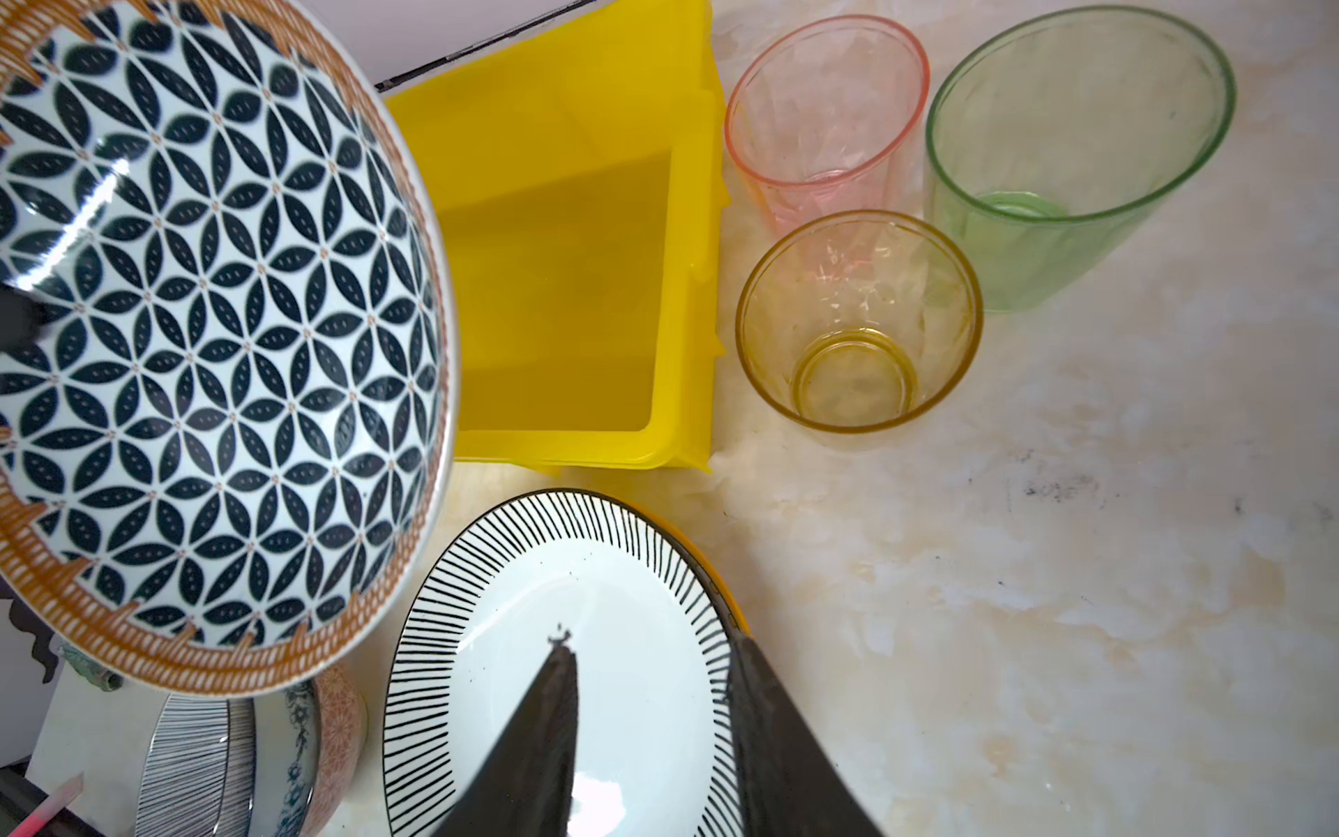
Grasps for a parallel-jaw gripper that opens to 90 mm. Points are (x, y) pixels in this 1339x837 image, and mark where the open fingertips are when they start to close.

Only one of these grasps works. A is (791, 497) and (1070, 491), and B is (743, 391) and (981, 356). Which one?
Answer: B

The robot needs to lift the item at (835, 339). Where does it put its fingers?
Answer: [[743, 390], [981, 357]]

